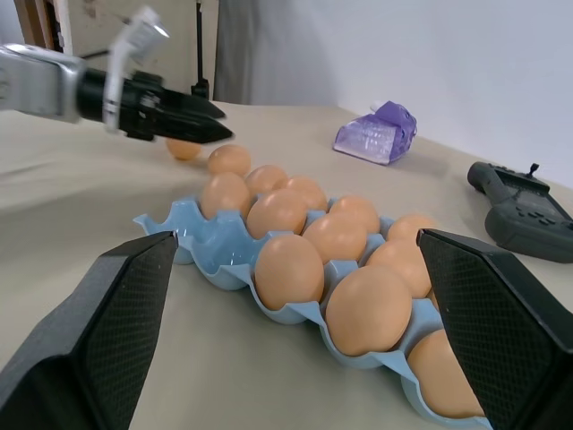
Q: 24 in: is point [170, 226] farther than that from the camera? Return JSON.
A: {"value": false}
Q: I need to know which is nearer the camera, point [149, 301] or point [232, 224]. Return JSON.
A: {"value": "point [149, 301]"}
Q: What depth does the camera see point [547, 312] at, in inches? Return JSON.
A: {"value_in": 2.4}
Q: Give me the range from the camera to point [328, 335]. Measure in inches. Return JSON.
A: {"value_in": 7.2}
